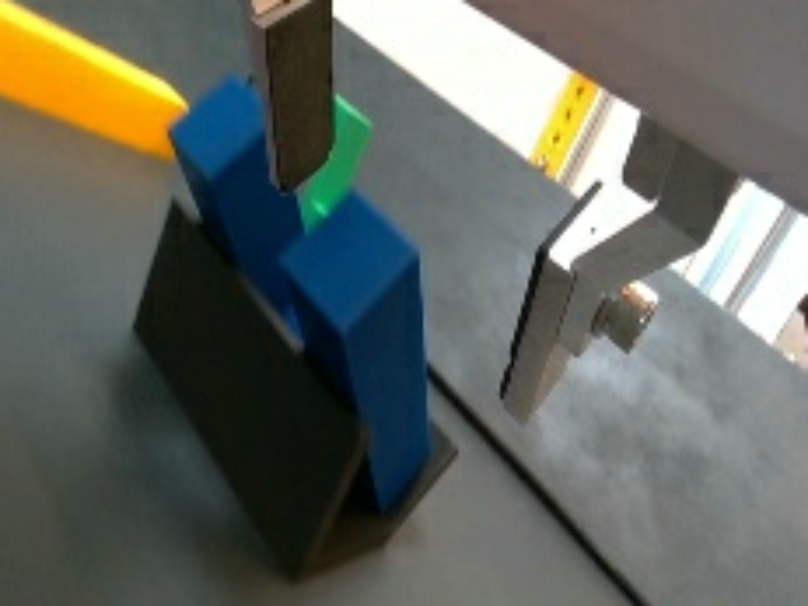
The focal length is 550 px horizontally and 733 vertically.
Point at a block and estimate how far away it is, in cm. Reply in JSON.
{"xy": [355, 278], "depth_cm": 15.6}
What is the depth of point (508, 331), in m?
0.43
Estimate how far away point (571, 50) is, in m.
0.07
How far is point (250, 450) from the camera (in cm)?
19.7
